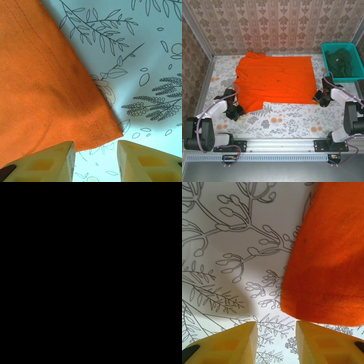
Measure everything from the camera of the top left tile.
Query: How far off are the gripper fingertips from the hem near column 101, row 129?
Result: 2.0 cm
